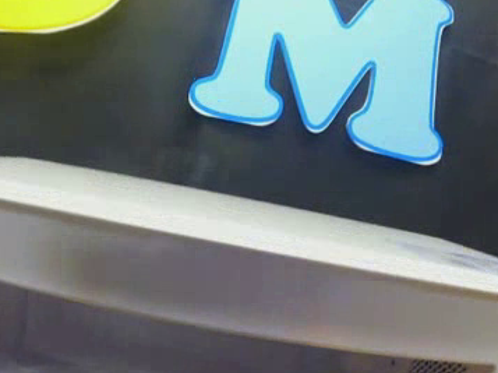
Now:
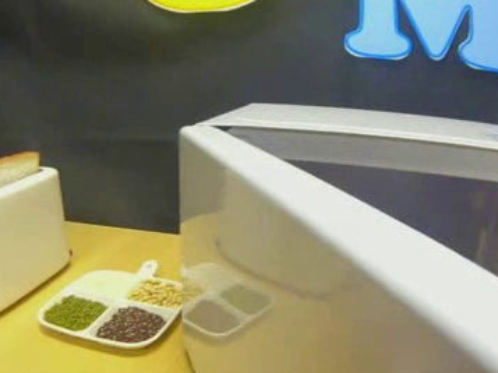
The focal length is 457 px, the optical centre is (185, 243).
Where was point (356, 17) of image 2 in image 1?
[214, 59]
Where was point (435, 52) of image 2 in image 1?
[315, 121]
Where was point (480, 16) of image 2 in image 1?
[385, 78]
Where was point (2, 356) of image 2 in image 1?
out of view
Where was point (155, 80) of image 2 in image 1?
out of view
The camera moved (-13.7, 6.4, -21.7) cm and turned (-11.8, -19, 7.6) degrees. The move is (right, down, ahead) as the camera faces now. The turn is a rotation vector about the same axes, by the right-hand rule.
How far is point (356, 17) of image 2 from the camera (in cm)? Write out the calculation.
Match in image 1: (214, 59)
Lens distortion: too large to triangulate
Depth by eye ≈ 64.5 cm
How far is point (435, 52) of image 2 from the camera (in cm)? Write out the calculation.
Match in image 1: (315, 121)
Lens distortion: too large to triangulate
Depth by eye ≈ 62.2 cm
